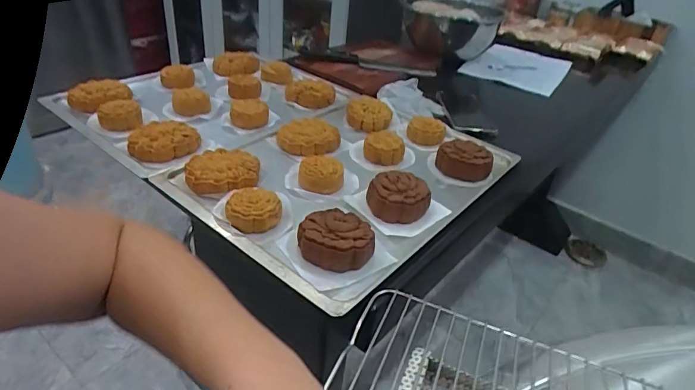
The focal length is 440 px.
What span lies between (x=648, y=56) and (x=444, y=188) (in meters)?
0.96

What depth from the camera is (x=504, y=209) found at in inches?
25.57

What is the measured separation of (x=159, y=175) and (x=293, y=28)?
1.51 metres

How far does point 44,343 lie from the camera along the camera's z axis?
1134 millimetres

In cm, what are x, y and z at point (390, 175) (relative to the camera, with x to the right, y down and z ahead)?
(5.4, -2.5, 56.4)

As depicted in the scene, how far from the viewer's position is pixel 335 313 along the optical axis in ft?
1.30

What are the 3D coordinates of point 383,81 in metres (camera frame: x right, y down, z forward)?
(0.069, -0.219, 0.856)

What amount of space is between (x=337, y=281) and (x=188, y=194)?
0.731ft

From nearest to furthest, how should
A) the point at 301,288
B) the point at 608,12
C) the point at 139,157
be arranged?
1. the point at 301,288
2. the point at 139,157
3. the point at 608,12

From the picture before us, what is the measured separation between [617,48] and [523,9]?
36.3cm

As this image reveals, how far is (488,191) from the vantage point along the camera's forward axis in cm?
60.9

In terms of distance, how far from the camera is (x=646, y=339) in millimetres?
455

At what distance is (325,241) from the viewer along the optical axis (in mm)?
448

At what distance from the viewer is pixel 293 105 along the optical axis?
31.17 inches

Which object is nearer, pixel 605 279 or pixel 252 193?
pixel 252 193

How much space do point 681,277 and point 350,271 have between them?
63.65 inches

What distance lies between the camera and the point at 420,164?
2.135 ft

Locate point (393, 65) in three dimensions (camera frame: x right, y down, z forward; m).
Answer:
(0.098, -0.278, 0.947)

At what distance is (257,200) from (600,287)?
1.71 metres

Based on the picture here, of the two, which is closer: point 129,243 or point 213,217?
point 129,243

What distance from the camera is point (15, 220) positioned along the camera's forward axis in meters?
0.28

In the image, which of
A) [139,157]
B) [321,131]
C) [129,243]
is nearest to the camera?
[129,243]

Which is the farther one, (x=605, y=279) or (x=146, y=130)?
(x=605, y=279)
